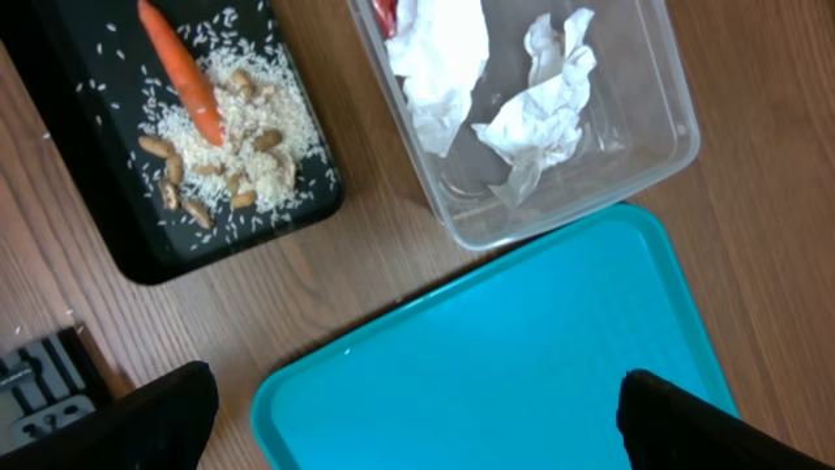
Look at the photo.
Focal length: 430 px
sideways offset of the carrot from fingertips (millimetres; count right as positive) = -174
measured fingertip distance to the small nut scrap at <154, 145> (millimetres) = 345
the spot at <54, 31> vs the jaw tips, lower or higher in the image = higher
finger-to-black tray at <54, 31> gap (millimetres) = 417
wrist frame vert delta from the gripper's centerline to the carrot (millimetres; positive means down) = -35
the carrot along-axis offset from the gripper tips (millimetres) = 268
